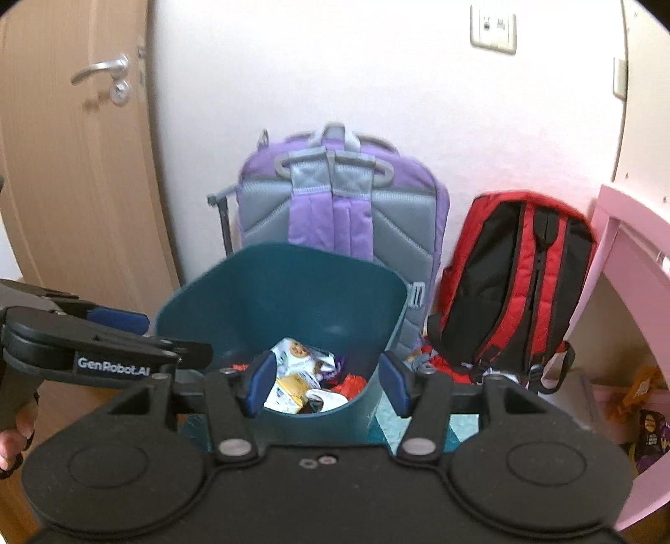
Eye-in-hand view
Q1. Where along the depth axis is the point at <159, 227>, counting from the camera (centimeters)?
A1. 66.8

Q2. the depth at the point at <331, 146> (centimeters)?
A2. 35.7

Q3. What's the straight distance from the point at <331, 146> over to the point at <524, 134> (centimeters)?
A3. 36.2

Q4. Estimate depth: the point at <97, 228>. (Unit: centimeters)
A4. 65.8

